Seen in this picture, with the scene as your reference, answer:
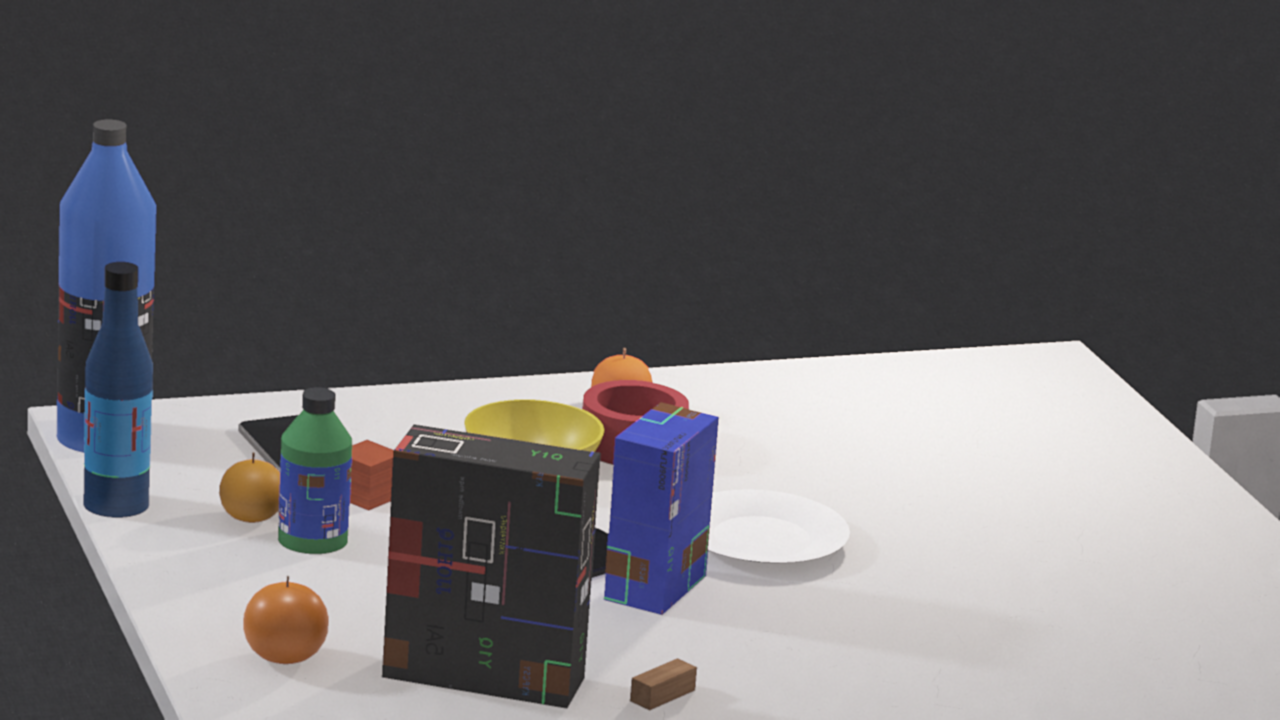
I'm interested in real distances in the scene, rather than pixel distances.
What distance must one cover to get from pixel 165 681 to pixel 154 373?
2869mm

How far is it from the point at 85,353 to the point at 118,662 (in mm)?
1597

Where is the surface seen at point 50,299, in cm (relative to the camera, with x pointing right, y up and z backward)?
(-93.8, 9.6, -647.7)

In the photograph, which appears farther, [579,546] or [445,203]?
[445,203]

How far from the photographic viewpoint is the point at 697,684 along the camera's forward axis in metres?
3.450

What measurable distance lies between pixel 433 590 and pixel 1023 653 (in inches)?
21.16

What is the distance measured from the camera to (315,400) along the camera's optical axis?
3600mm

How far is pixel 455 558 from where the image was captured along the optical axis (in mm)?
3364

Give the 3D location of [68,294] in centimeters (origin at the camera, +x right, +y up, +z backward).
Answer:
(-52.8, 6.1, -376.3)

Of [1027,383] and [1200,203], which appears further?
[1200,203]

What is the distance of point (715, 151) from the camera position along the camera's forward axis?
290.22 inches

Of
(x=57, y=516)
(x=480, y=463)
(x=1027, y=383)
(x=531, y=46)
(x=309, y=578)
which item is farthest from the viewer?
(x=531, y=46)

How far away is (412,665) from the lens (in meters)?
3.409

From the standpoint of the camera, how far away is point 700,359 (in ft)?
21.100

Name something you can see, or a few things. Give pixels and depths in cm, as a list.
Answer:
- bottle (315, 478): 361.0 cm
- plate (773, 526): 375.4 cm

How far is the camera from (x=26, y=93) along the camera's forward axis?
24.298 ft

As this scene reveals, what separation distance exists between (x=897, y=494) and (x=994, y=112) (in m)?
3.910

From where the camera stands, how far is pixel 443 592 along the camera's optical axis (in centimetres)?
337.8
